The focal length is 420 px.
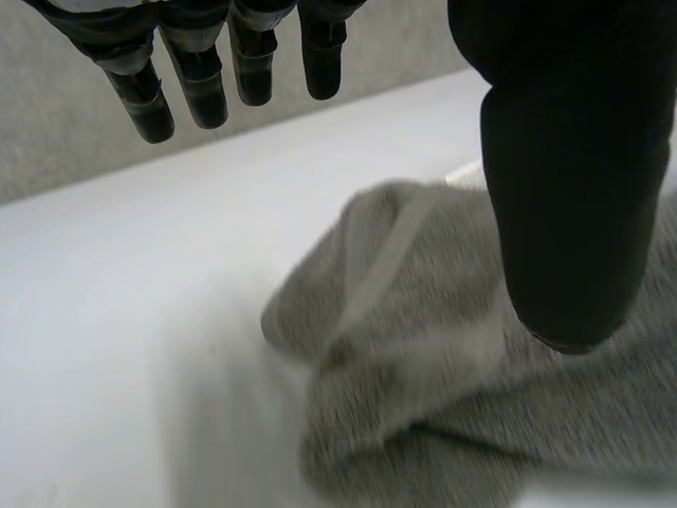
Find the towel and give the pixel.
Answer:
[423, 370]

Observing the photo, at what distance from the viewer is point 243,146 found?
0.686m

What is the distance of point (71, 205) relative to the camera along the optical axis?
1.908 feet

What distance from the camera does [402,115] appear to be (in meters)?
0.703

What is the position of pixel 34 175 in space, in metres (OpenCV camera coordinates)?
(-0.466, -0.126, 0.628)

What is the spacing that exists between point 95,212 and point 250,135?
0.292 m

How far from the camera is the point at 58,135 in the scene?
0.622 metres

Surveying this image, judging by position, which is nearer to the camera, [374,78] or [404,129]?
[404,129]

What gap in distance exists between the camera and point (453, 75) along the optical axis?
89.3 centimetres

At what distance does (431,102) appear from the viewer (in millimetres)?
742

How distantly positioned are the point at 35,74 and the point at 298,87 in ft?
1.325

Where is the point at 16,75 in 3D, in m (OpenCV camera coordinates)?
(-0.447, -0.252, 0.570)

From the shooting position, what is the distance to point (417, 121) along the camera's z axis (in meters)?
0.661

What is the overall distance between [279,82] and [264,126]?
0.083 meters

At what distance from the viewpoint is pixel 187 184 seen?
0.583m

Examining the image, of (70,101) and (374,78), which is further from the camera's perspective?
(374,78)

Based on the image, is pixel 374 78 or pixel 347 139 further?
pixel 374 78

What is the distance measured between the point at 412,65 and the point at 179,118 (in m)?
0.482
